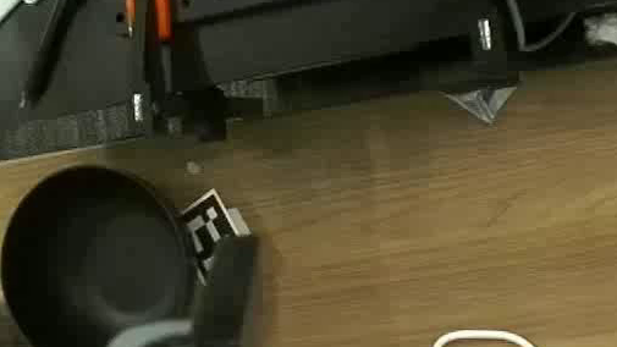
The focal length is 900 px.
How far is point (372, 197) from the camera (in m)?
0.73
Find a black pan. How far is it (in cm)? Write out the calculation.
Pixel: (94, 257)
Opposite edges: (10, 310), (172, 213)
Apparent size = √((172 − 10)² + (310 − 213)²) = 189 px
Physical size ≈ 15.4 cm
Distance from the camera = focal length × physical size ÷ apparent size = 900 × 15.4 ÷ 189 = 73.3 cm
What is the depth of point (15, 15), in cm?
70.3
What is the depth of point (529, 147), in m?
0.69
